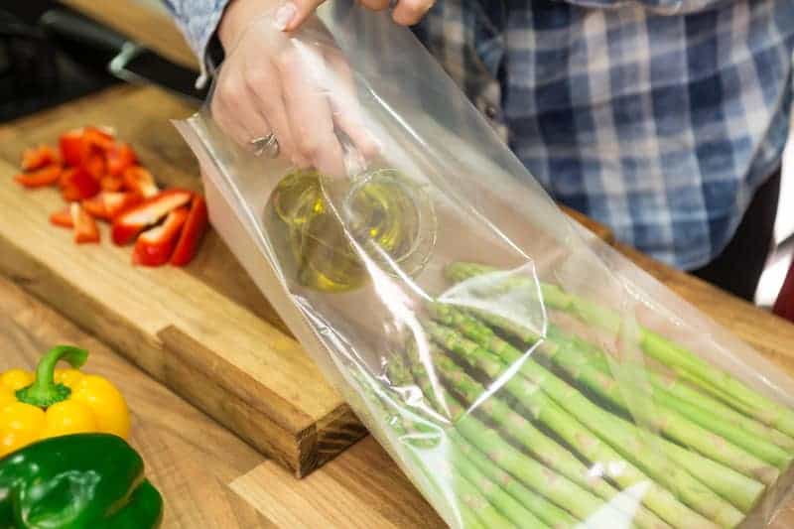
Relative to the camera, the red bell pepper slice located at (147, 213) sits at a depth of 99.3 cm.
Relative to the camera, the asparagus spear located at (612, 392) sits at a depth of 76.5 cm.
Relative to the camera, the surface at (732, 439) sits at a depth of 76.4 cm.
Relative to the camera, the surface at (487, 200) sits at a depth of 85.4 cm.
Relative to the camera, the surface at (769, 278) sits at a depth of 100.7 cm.
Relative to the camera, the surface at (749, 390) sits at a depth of 79.0 cm.
